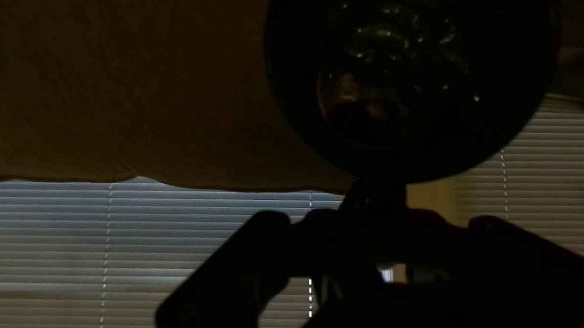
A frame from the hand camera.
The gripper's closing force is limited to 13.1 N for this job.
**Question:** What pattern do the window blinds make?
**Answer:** They make a pattern of thin horizontal stripes.

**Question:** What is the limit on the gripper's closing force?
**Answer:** 13.1 N

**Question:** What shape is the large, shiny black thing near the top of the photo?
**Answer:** It is round.

**Question:** Distance from camera to the point at x=246, y=154: does it exceed 1 metre? Format: JSON
**Answer:** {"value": false}

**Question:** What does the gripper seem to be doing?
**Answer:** Possibly reaching for or holding something; it's unclear.

